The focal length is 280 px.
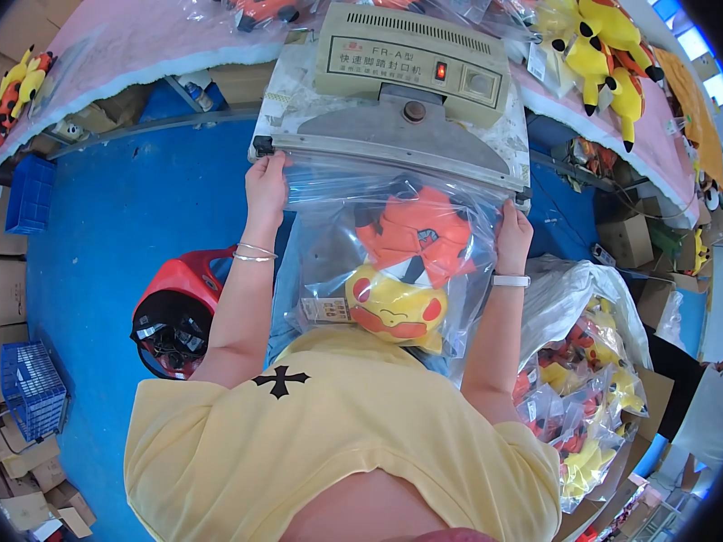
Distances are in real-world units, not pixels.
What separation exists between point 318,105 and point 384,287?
315 millimetres

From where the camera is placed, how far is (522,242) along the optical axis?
1.200 ft

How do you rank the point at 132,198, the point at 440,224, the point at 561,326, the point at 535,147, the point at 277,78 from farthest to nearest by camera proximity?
the point at 535,147 > the point at 132,198 > the point at 561,326 > the point at 277,78 > the point at 440,224

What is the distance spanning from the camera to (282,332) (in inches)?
20.12

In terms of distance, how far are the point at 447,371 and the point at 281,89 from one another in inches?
24.32

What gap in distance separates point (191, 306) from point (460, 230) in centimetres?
62.0

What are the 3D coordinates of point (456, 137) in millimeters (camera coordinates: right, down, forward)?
(140, -192, 353)

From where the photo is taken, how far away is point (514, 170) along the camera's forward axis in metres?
0.416

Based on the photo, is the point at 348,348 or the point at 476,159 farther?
the point at 348,348

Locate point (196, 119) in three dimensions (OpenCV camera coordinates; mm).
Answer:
(-745, -701, 970)

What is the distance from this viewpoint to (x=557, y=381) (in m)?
0.736

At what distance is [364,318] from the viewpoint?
17.35 inches

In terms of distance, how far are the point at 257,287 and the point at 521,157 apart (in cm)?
49.8

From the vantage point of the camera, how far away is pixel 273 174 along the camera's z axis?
34.7cm

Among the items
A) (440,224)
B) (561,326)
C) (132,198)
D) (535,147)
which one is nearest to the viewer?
(440,224)

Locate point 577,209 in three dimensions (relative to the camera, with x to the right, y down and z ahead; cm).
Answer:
(117.9, -32.5, 113.5)

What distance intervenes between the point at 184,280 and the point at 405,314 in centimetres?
54.4

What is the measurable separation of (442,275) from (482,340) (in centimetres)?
11.9

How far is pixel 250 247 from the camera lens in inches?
13.83

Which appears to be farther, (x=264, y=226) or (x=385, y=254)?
(x=385, y=254)

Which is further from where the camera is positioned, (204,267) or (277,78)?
(204,267)

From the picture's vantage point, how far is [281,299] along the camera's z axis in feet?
1.726

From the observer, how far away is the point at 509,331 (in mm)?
357
